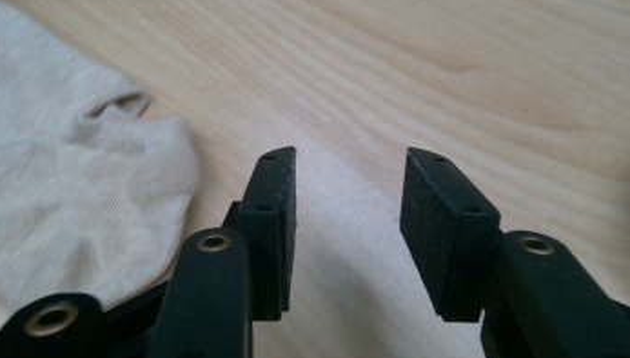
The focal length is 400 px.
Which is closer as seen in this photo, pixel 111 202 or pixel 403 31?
pixel 111 202

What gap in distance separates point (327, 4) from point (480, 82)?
0.087 metres

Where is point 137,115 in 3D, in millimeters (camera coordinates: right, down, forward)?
(-73, -26, 162)

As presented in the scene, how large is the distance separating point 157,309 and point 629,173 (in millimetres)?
171

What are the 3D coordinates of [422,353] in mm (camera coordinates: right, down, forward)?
(31, 51, 117)

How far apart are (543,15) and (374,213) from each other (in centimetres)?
15.0

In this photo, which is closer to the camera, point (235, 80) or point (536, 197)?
point (536, 197)

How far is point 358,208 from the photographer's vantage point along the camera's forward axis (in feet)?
0.463

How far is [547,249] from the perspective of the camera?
0.067 meters

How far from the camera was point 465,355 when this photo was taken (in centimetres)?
11.6

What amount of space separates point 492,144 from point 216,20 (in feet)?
0.465

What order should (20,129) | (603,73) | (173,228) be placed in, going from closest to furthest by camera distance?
(173,228) → (20,129) → (603,73)

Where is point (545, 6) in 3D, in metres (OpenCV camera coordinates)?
(0.122, -0.091, 0.204)

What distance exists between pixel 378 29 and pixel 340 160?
8.1 cm

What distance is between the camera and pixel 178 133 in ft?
0.490

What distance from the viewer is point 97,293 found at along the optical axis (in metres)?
0.124

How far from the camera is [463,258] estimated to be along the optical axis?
74 millimetres

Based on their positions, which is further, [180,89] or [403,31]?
[403,31]

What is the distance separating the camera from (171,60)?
0.179m

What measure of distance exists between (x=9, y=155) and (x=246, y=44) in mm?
107

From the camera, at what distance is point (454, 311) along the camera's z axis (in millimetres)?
78

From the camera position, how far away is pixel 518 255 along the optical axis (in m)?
0.066

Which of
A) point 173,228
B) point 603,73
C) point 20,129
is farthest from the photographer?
point 603,73
